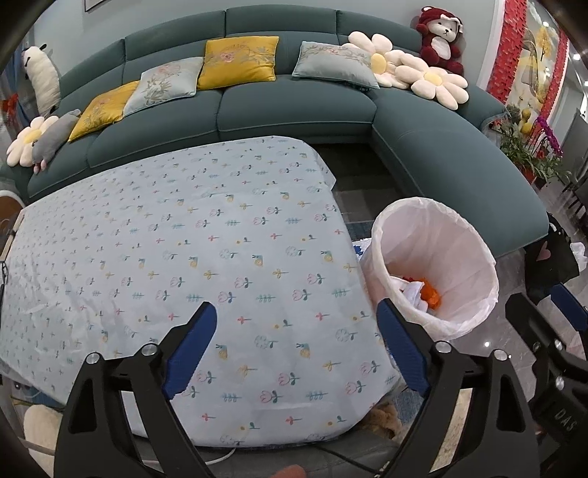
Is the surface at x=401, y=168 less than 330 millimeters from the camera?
No
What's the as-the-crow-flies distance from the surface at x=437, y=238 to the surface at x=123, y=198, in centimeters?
About 68.0 centimeters.
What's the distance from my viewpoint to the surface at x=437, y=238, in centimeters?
Estimated at 40.2 centimeters.
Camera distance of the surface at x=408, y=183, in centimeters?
It's 71.5 centimeters away.
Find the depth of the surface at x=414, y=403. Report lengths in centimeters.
Estimated at 51.0 centimeters.
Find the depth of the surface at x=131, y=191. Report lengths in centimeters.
Its depth is about 40.2 centimeters.
